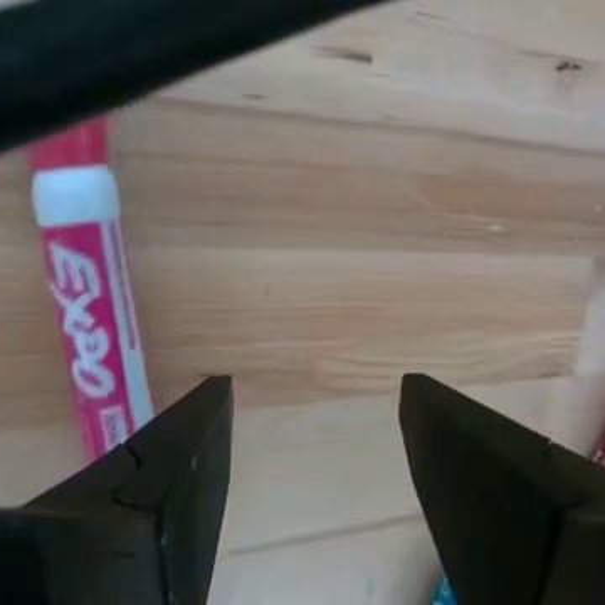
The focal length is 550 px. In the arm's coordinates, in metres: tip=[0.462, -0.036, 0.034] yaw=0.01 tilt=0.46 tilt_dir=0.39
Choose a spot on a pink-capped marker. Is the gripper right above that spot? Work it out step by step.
Pink-capped marker: pixel (76, 195)
Going straight down, the gripper lands at: (245, 352)
Offset right in the image: about -0.042 m
Offset up in the image: about 0.041 m
Image right, in the arm's axes = (cos(yaw), sin(yaw)) = (cos(0.01), sin(0.01)) = (1.000, 0.010)
Image up, in the arm's axes = (-sin(yaw), cos(yaw)) = (-0.010, 1.000)
Move = offset right * image right + offset up * image up = -0.042 * (1.000, 0.010) + 0.041 * (-0.010, 1.000) = (-0.042, 0.041) m
Target = tip + move = (0.462, -0.036) + (-0.042, 0.041) = (0.420, 0.005) m
Length of the move = sqrt((-0.042)^2 + 0.041^2) = 0.059 m
Lined up (within 0.02 m)? 0.059 >= 0.02, so no
